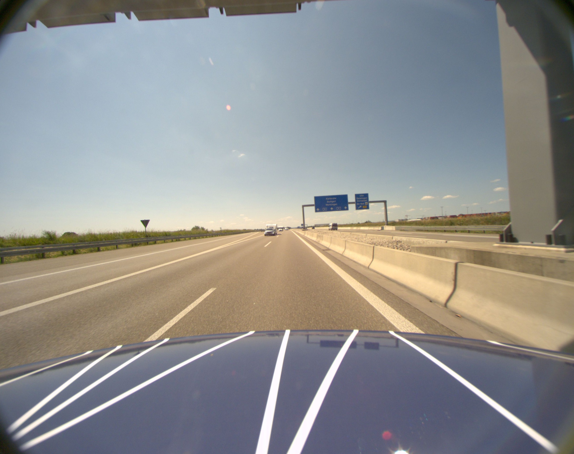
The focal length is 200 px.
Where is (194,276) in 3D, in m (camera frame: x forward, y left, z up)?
(7.36, 3.40, -1.70)

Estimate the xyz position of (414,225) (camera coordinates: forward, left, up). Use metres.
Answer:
(41.75, -26.21, 0.85)

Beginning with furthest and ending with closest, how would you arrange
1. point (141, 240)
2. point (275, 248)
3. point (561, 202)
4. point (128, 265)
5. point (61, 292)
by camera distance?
point (141, 240) > point (275, 248) > point (128, 265) > point (61, 292) > point (561, 202)

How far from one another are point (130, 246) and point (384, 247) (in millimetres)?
24679

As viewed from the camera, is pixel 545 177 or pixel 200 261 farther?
pixel 200 261

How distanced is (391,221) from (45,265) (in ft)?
193

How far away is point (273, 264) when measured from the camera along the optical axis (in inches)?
367

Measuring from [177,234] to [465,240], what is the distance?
3985cm

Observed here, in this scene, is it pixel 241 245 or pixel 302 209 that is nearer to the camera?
pixel 241 245

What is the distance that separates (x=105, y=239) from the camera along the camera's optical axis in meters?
21.7

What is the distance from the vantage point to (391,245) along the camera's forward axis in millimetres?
9372

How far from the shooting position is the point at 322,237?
1784cm

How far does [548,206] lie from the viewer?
3.02m

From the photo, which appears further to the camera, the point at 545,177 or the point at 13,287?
the point at 13,287

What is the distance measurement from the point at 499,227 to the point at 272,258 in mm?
29158

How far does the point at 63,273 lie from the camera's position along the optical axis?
345 inches

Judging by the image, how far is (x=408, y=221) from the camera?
46.0 m

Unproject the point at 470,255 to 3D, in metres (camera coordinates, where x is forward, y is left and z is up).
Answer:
(4.02, -3.63, -0.52)

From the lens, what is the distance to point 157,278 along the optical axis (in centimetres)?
716

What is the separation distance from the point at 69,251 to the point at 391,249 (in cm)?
2219

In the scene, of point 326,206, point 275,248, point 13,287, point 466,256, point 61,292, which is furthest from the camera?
point 326,206

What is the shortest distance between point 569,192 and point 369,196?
2093 inches

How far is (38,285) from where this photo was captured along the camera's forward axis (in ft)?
22.6
